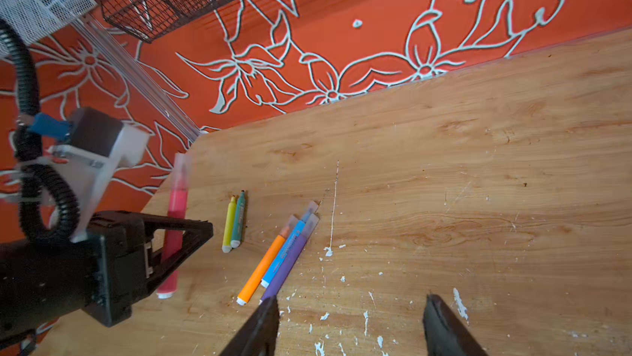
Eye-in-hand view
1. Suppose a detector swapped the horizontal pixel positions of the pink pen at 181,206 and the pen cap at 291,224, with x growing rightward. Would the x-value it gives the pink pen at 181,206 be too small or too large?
too large
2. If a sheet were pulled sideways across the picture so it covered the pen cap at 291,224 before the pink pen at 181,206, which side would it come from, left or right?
right
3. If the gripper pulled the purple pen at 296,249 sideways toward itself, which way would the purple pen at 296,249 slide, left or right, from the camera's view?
right
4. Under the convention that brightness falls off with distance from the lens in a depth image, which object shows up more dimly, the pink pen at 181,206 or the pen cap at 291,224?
the pen cap
